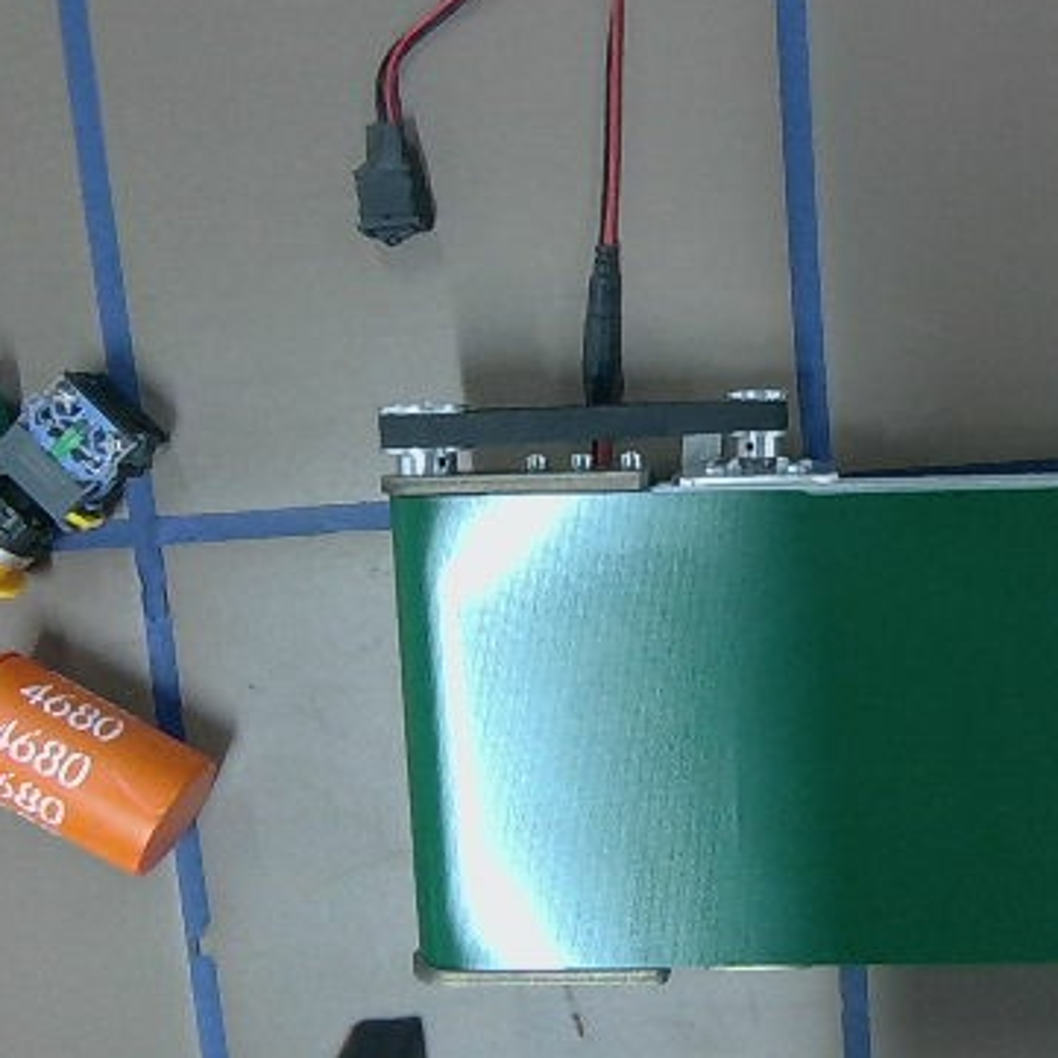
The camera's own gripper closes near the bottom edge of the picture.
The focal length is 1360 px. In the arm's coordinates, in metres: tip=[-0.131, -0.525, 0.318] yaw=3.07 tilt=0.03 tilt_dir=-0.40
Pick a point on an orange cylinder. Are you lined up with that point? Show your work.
Orange cylinder: pixel (51, 751)
Going straight down, the gripper lands at: (797, 659)
Gap right in the picture ≈ -0.251 m
Gap up in the picture ≈ -0.034 m
Picture right, in the arm's axes = (cos(yaw), sin(yaw)) = (cos(3.07), sin(3.07)) = (-0.997, 0.072)
Picture up, in the arm's axes = (-sin(yaw), cos(yaw)) = (-0.072, -0.997)
Move = gap right * picture right + gap up * picture up = -0.251 * (-0.997, 0.072) + (-0.034) * (-0.072, -0.997) = (0.253, 0.016) m
Goal = tip + move = (-0.131, -0.525) + (0.253, 0.016) = (0.122, -0.509) m
Length of the move = sqrt(0.253^2 + 0.016^2) = 0.254 m
Lined up (within 0.02 m)? 0.254 >= 0.02, so no
